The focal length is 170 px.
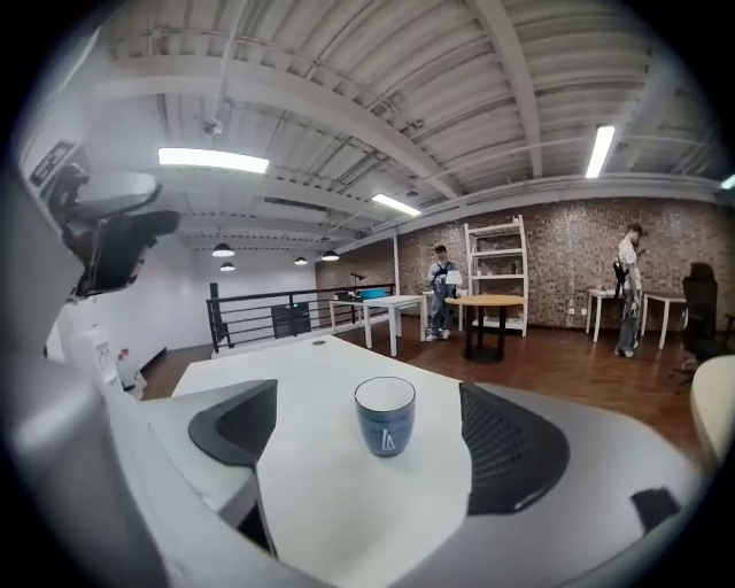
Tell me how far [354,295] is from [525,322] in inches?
127.45

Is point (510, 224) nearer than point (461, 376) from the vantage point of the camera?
No

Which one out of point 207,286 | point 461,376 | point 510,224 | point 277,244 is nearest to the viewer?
point 461,376

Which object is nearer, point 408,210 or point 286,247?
point 408,210

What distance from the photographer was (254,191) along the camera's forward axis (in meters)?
2.37

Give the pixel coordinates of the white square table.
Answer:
(322, 484)

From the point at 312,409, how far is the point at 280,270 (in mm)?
6854

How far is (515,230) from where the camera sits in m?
2.54

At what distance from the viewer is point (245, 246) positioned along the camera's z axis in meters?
5.14

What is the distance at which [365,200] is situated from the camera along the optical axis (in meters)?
3.90

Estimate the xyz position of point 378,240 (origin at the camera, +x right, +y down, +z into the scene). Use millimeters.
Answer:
(332, -1891, 5660)

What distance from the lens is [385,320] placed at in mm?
4668

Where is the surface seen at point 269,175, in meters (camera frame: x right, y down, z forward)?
(-1.725, -2.120, 2.413)

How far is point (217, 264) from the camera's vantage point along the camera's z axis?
4660mm

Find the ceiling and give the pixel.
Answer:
[378,82]

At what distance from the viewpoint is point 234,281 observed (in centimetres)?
506.1

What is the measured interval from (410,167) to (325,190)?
1877 mm

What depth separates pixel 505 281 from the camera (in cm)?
305.3

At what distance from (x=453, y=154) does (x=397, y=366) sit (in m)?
3.35
